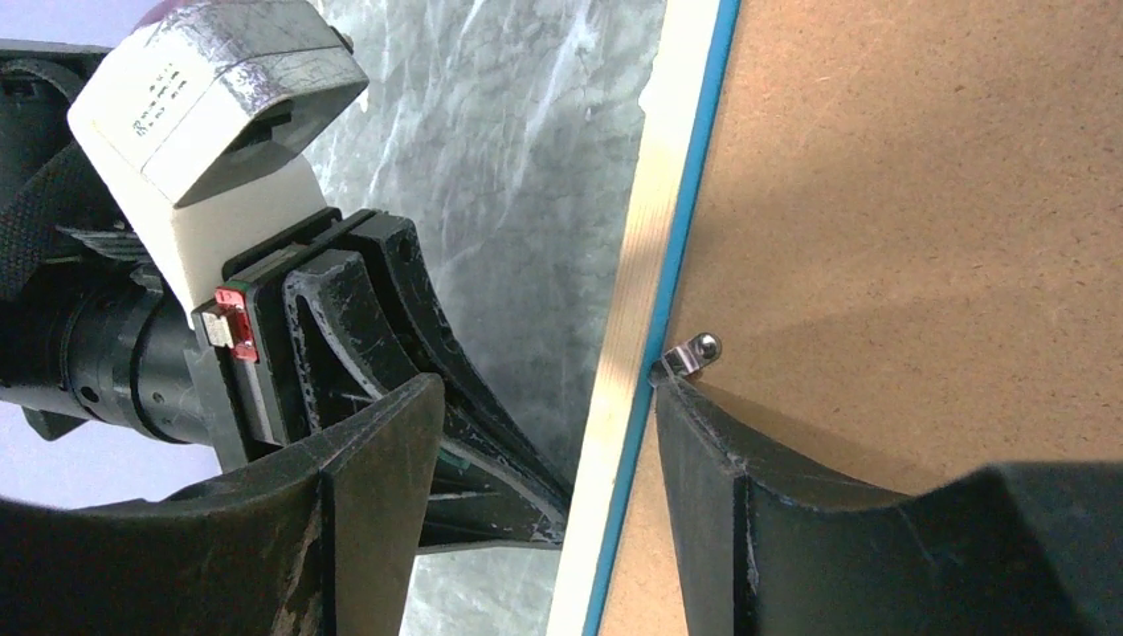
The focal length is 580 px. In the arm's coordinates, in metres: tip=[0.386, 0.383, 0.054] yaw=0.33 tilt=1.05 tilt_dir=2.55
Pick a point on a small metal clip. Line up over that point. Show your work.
Small metal clip: at (691, 357)
Where the gripper would land: (606, 375)
Error right in the picture ≈ 0.024 m
Error up in the picture ≈ 0.008 m
Picture right, in the arm's axes = (cos(yaw), sin(yaw)) = (cos(0.33), sin(0.33)) = (0.946, 0.324)
Picture up, in the arm's axes = (-sin(yaw), cos(yaw)) = (-0.324, 0.946)
Move = error right × picture right + error up × picture up = 0.024 × (0.946, 0.324) + 0.008 × (-0.324, 0.946) = (0.020, 0.015) m
New position = tip + move = (0.386, 0.383) + (0.020, 0.015) = (0.406, 0.398) m
Distance to move = √(0.020² + 0.015²) = 0.025 m
Lined up before moving (within 0.02 m)? 0.025 ≥ 0.02, so no
